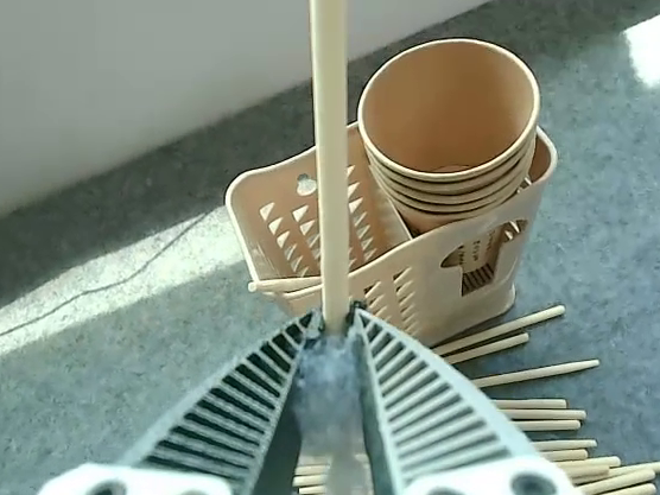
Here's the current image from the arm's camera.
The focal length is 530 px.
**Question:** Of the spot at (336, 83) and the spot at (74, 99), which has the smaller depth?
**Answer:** the spot at (336, 83)

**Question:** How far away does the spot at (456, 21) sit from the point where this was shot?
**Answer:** 20.6 inches

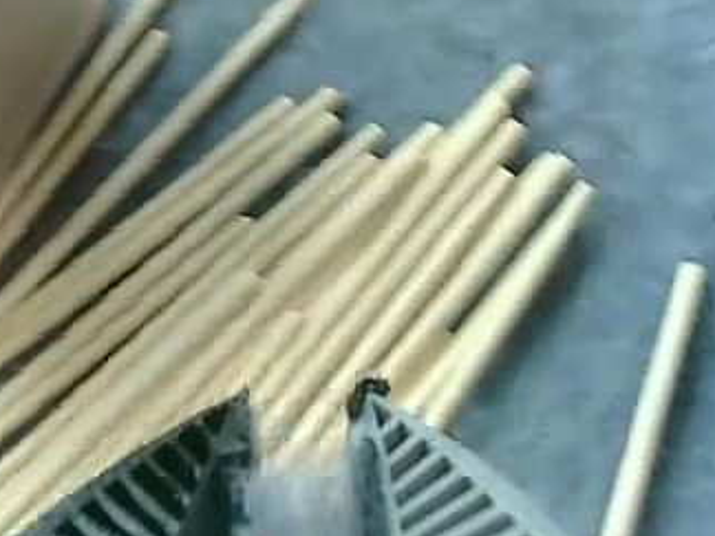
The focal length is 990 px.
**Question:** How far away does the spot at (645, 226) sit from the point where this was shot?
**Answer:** 9.6 inches

